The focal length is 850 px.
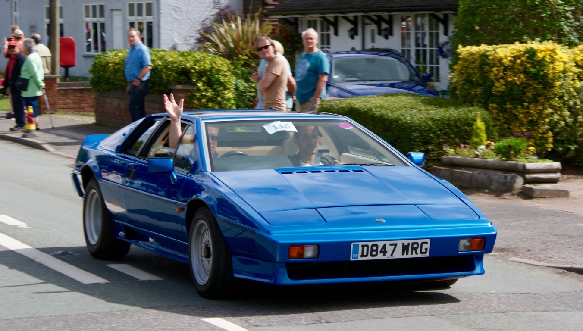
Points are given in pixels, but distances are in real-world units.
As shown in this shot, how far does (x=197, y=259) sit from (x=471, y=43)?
9568mm

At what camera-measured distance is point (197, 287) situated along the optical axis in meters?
5.75

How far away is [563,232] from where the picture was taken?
8.45 metres

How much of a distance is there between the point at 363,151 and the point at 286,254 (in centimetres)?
175

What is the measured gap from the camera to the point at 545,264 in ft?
23.8

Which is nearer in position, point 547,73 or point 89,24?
point 547,73

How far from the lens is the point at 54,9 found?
2119cm

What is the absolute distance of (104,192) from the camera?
721 centimetres

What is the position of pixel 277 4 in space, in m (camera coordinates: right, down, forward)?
(-0.48, -5.50, 29.16)

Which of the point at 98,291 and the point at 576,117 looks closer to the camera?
the point at 98,291

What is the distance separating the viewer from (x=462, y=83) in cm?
1284

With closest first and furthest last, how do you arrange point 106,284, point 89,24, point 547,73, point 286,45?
point 106,284 < point 547,73 < point 286,45 < point 89,24

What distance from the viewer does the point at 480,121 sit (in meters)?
11.5

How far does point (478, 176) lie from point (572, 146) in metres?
2.12

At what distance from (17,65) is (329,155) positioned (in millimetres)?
12636

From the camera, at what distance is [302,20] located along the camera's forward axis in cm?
2675

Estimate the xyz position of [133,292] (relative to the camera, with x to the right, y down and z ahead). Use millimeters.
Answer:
(-1113, 897, 6012)

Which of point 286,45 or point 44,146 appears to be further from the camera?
point 286,45

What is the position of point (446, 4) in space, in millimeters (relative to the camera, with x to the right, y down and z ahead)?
(3763, -3931, 20719)

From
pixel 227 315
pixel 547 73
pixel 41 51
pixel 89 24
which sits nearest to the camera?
pixel 227 315

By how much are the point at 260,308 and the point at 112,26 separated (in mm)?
27471

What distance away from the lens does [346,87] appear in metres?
15.7

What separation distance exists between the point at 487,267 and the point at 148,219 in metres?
2.88
